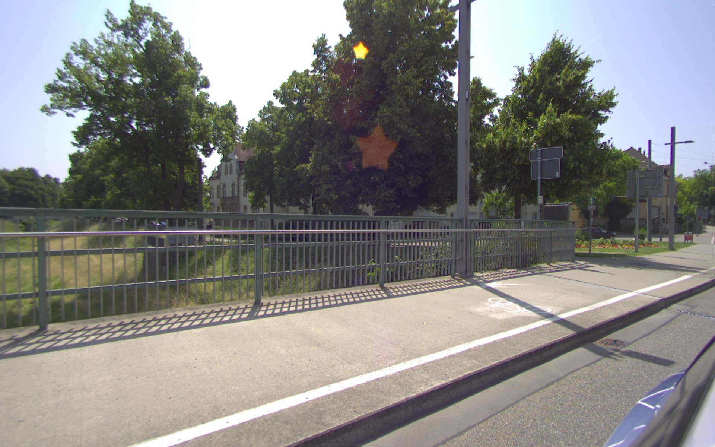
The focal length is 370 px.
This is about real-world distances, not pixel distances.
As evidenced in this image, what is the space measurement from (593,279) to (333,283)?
432 inches

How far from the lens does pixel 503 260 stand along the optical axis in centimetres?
1030

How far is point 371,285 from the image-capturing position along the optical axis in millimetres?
15325

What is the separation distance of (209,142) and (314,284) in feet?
60.6

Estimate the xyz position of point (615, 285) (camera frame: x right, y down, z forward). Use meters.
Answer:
(5.51, 1.33, 7.74)

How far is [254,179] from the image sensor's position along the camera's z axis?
29670 millimetres

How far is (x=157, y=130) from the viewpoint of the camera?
1163 inches

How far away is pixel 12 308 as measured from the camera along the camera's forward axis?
2747 centimetres

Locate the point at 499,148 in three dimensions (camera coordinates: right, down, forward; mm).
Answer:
(6151, -2862, 15446)

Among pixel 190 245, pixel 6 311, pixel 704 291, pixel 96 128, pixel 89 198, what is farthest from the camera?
pixel 89 198

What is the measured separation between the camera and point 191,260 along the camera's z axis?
30.9 meters

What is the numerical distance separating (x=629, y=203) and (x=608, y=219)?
888 cm

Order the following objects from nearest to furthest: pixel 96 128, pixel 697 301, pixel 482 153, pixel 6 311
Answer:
1. pixel 697 301
2. pixel 482 153
3. pixel 6 311
4. pixel 96 128

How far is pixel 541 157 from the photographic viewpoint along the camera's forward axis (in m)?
12.2

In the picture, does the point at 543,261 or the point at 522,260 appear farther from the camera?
the point at 543,261

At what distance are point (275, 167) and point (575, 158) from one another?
22.4 m

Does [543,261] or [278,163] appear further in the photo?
[278,163]

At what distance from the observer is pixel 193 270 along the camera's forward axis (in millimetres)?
27616

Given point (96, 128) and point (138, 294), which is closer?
point (138, 294)

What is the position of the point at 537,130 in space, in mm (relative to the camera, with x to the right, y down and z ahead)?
(7094, -3296, 14230)

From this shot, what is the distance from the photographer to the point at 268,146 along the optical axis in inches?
1252

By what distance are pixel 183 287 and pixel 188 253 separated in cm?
658

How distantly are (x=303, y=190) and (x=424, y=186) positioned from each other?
878cm
